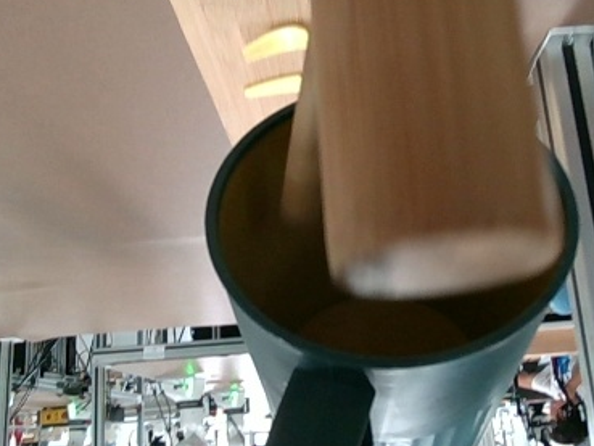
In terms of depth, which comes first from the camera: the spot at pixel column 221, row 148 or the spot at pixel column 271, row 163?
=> The spot at pixel column 271, row 163
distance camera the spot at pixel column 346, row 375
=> 12.8 centimetres
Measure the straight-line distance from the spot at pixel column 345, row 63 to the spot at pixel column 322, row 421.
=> 6.9 centimetres
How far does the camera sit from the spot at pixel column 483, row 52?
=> 11.8 centimetres
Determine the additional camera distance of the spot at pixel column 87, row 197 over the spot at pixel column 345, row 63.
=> 69.1 centimetres
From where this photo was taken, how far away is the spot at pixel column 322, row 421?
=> 12.1 centimetres
